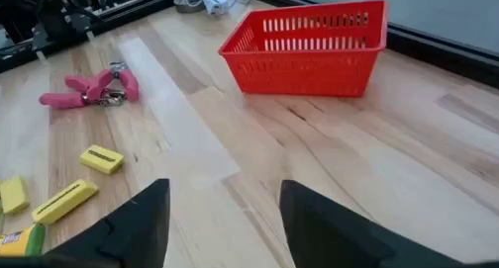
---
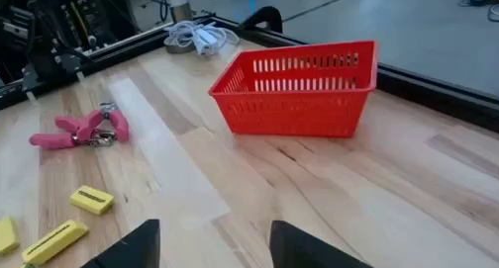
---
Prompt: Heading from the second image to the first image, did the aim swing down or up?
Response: down

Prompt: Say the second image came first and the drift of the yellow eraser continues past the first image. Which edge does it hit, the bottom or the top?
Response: the top

